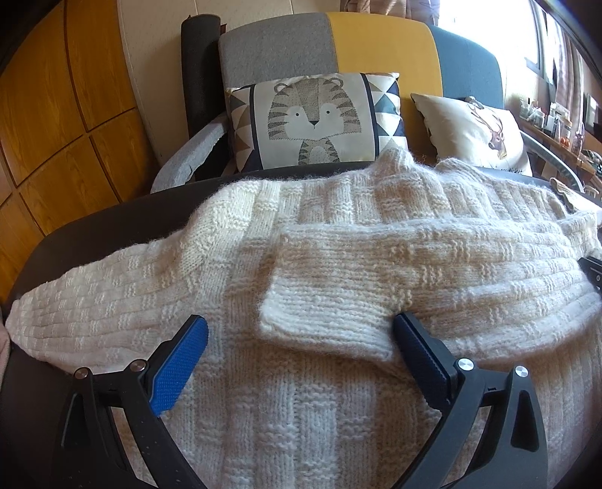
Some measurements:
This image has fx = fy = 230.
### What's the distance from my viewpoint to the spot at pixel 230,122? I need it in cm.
About 62.6 centimeters

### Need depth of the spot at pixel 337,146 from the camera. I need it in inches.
About 22.1 inches

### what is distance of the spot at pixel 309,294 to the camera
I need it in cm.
About 10.7 centimeters

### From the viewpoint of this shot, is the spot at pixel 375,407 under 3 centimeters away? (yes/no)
No

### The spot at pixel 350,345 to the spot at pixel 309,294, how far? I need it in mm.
About 31 millimeters

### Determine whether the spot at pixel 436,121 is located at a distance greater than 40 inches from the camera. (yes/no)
No

